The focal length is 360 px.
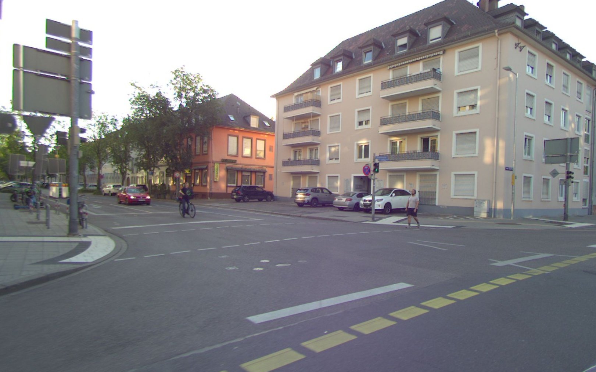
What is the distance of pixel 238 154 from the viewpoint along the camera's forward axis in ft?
145

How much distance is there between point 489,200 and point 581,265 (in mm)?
15795

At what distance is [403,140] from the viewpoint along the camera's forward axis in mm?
29905

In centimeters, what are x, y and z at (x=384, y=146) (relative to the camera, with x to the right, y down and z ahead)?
(689, -303, 2889)

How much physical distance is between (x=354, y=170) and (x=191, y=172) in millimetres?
22755

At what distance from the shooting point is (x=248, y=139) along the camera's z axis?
4505 centimetres

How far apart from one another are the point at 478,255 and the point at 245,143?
38.2m

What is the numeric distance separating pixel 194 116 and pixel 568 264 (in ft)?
143

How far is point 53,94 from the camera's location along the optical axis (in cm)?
1108

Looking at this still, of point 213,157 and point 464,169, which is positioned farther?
point 213,157

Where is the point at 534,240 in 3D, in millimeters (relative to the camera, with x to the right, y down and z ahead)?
(7927, 1769, 12147)

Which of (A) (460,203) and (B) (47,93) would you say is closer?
(B) (47,93)

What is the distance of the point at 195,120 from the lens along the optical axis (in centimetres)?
3995

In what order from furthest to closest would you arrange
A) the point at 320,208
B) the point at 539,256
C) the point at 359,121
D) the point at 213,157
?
the point at 213,157
the point at 359,121
the point at 320,208
the point at 539,256

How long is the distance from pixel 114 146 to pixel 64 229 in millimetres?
44363

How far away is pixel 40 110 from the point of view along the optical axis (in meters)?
10.9

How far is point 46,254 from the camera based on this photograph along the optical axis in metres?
7.97

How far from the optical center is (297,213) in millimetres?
24110

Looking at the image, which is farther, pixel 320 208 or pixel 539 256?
pixel 320 208

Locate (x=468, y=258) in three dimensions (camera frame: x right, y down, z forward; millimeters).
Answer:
(3966, 1631, 8430)

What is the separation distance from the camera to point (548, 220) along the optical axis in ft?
70.0

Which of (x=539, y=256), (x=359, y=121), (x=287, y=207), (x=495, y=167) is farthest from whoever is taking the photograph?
(x=359, y=121)

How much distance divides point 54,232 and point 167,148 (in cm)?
3141
